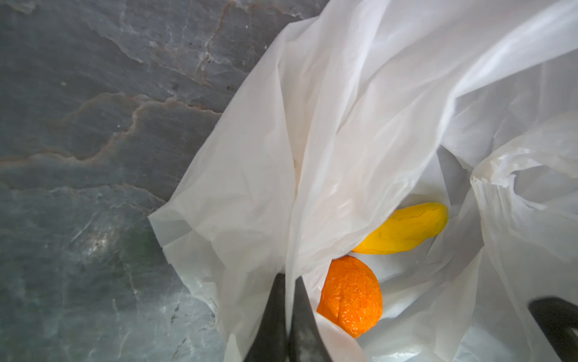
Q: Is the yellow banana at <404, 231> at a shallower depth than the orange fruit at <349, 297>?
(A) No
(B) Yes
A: (A)
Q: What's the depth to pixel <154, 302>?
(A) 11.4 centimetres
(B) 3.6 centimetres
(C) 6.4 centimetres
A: (A)
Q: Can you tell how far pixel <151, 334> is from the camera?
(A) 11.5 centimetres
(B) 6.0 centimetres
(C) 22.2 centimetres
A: (A)
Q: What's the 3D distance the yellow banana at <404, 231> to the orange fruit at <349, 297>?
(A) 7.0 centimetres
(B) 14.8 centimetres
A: (A)
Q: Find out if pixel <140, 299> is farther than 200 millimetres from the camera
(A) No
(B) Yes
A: (A)
